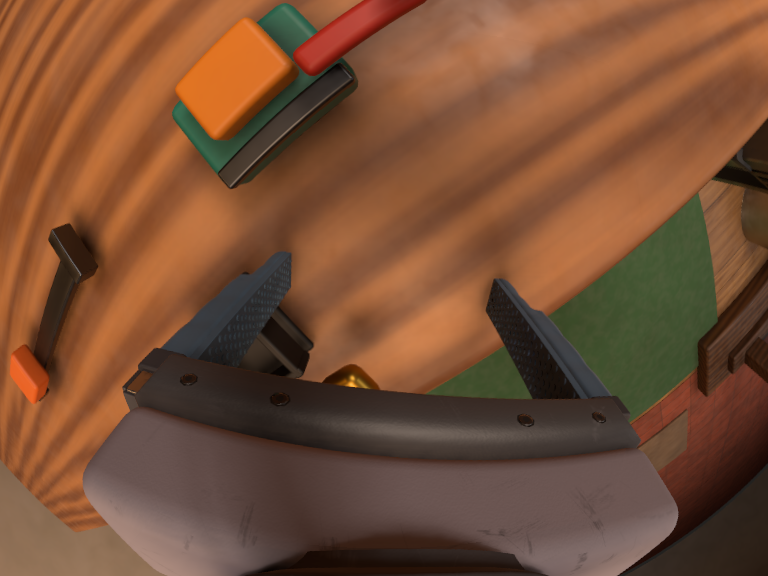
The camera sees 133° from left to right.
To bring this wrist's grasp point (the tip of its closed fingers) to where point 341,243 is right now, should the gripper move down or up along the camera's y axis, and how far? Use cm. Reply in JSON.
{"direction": "up", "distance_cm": 2.4}

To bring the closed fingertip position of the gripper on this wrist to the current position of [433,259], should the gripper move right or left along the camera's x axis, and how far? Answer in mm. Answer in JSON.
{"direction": "right", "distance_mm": 26}

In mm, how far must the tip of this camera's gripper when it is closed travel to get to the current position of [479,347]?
80

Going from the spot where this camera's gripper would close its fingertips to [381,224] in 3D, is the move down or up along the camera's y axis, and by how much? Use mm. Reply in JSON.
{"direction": "up", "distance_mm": 34}

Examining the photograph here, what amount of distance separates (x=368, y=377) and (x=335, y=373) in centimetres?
1.8

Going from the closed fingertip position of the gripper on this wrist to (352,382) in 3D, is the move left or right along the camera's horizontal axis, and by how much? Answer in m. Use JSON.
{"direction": "left", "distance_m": 0.022}

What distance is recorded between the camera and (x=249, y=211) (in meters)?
0.19

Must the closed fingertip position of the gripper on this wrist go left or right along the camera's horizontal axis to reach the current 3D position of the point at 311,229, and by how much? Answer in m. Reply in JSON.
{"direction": "left", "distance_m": 0.049}

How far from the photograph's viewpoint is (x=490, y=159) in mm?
179

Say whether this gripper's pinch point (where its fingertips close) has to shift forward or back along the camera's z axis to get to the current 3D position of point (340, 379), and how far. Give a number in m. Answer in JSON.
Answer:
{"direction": "back", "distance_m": 0.034}

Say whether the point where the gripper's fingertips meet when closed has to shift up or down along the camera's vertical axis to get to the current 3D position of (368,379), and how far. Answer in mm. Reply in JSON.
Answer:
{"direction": "down", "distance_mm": 54}

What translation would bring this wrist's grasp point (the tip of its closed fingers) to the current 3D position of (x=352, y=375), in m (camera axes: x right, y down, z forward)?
(-0.022, 0.050, -0.035)

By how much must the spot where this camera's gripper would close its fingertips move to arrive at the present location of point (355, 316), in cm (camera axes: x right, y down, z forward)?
(-2.4, 2.2, 1.1)

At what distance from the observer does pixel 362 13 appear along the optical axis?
0.09 meters

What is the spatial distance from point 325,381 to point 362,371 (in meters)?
0.02

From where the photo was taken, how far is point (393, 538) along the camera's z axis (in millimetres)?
42

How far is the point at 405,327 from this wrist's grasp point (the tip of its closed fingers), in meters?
0.03

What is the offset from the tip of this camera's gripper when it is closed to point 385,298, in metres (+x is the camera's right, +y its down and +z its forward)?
(-0.004, 0.010, 0.006)

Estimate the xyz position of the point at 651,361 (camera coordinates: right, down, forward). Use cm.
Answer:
(135.0, 37.1, 126.4)
